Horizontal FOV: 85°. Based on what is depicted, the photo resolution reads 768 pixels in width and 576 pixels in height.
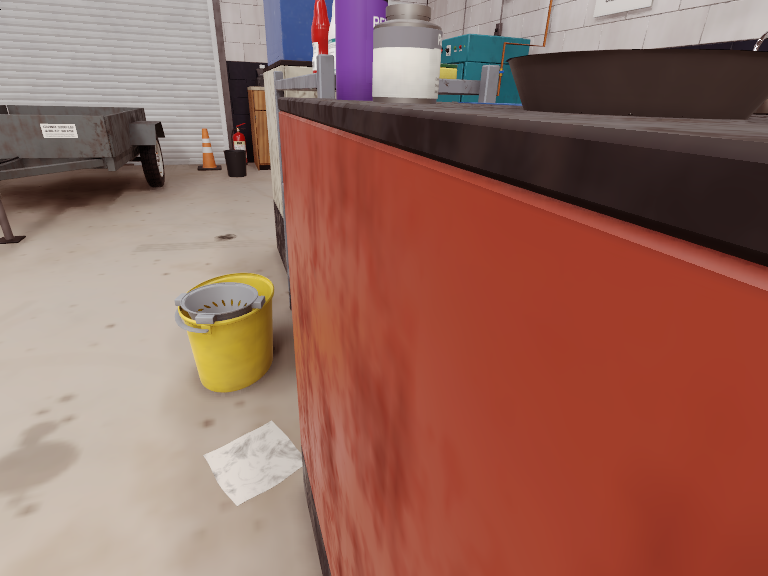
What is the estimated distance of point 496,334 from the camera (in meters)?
0.15

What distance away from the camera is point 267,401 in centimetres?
129.4

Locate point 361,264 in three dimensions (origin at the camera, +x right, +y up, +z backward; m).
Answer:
(-0.017, 0.017, -0.311)

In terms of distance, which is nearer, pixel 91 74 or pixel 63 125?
pixel 63 125

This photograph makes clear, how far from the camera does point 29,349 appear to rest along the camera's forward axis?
1.51 metres

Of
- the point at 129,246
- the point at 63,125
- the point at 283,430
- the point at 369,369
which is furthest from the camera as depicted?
the point at 63,125

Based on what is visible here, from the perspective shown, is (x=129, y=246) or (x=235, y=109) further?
(x=235, y=109)

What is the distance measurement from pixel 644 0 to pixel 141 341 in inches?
141.04

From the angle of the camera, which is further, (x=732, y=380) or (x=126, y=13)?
(x=126, y=13)

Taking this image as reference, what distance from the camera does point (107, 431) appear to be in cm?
116.1

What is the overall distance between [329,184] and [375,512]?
0.29 m

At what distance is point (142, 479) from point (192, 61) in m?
5.32

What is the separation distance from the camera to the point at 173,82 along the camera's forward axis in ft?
16.38

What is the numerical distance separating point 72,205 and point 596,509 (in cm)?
417.4

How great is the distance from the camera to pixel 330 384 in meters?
0.50

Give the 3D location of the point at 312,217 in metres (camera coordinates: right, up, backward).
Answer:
(-0.082, 0.081, -0.484)

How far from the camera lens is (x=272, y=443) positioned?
3.733 feet

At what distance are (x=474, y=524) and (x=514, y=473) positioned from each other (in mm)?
51

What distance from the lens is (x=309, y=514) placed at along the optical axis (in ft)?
3.12

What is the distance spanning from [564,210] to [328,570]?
80.4 centimetres

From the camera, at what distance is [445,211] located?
0.585 feet

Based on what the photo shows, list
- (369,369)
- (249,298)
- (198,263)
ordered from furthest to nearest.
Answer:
(198,263) > (249,298) > (369,369)

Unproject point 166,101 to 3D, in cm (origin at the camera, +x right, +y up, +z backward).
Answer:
(-259.5, 222.6, -504.3)
